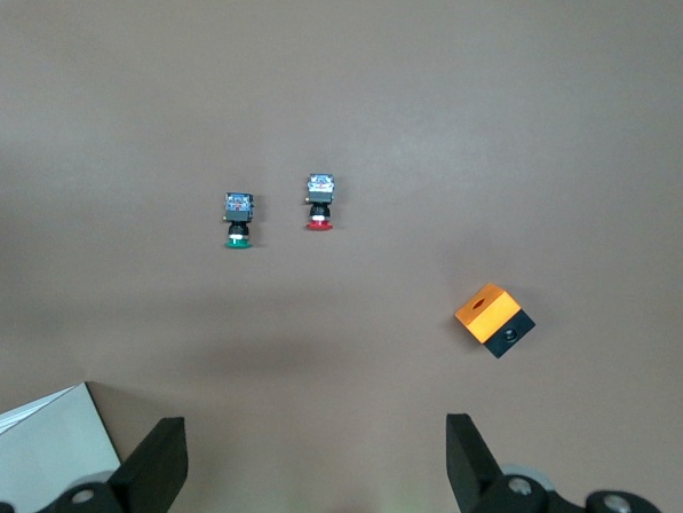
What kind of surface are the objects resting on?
A plain greyish-beige surface

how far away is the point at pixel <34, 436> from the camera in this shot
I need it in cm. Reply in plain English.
Along the camera's viewing axis, the point at pixel <34, 436> is 56.3 cm out.

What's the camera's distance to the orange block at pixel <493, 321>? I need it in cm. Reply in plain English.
The depth at the orange block at pixel <493, 321> is 59.7 cm.

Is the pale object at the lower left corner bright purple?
No, the object at the lower left corner is white or very pale, not purple.

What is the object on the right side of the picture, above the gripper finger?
An orange and black block

